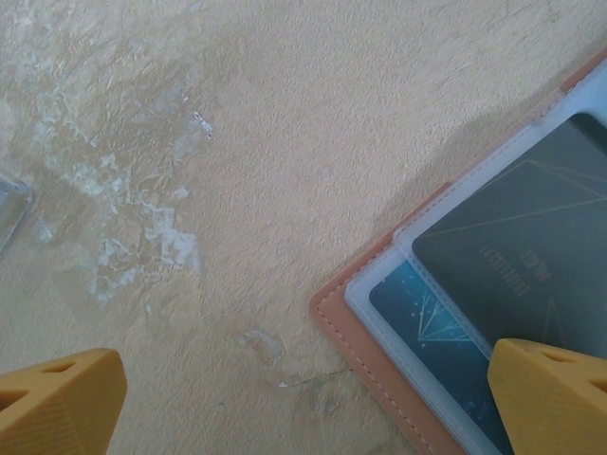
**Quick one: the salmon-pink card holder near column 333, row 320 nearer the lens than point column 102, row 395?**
no

